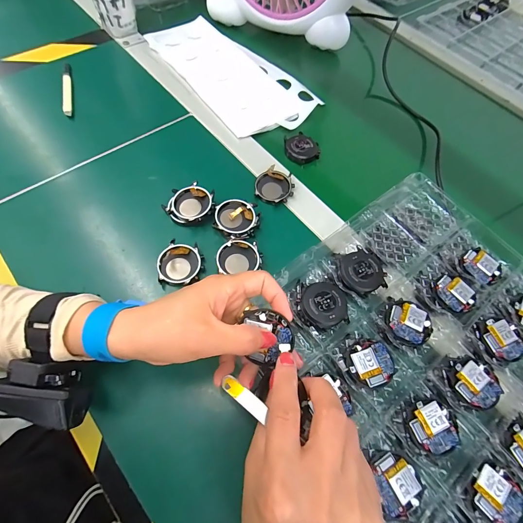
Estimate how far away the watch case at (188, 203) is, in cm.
34.7
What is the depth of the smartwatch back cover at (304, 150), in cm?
41.9
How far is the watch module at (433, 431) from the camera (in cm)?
25.7
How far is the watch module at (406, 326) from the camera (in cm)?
29.7
